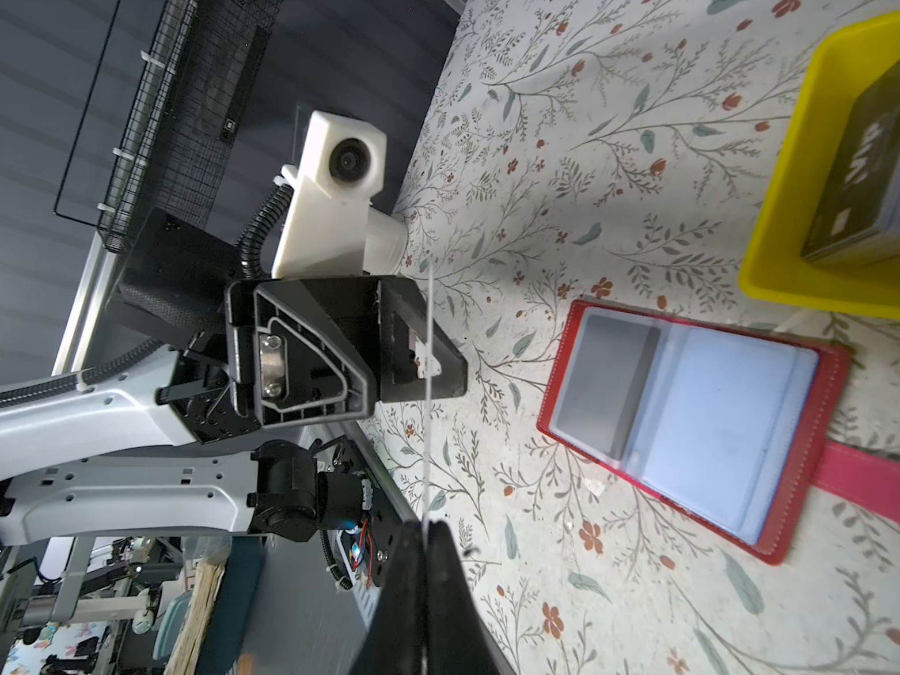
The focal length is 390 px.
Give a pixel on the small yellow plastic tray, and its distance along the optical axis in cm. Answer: (790, 283), 19.3 centimeters
